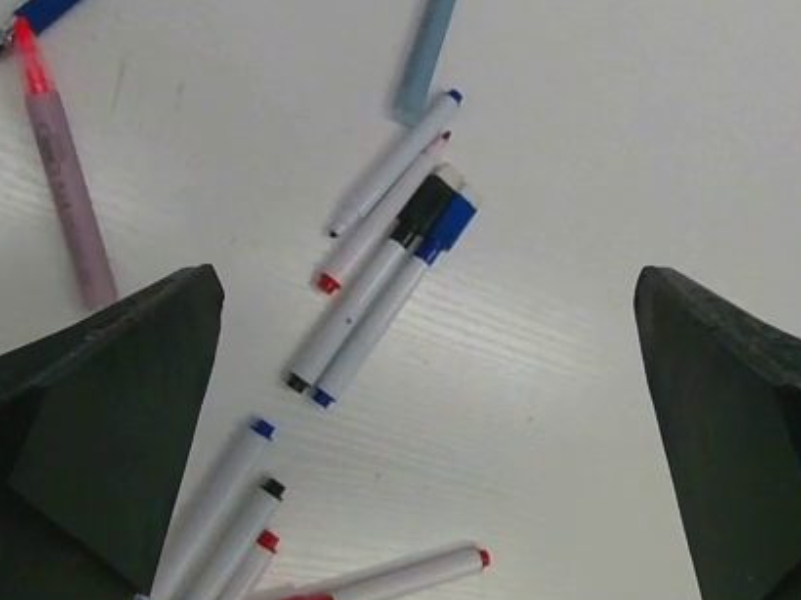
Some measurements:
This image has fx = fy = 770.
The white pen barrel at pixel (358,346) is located 16.4 centimetres from the end effector's fingertips.
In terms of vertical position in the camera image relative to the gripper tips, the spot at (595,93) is further up.
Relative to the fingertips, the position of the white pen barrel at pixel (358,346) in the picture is lower.
